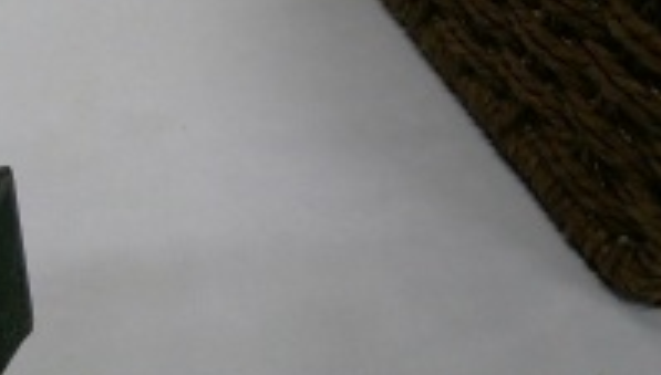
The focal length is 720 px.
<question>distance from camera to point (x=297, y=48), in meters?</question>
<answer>~0.245 m.</answer>
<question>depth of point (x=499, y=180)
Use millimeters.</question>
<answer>~207 mm.</answer>
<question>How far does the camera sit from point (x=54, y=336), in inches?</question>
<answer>~6.2 in.</answer>
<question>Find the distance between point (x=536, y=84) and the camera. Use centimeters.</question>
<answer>~19.5 cm.</answer>
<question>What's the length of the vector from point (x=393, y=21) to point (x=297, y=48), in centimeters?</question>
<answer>~4.1 cm.</answer>
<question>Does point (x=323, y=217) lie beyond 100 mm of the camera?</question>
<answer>Yep.</answer>
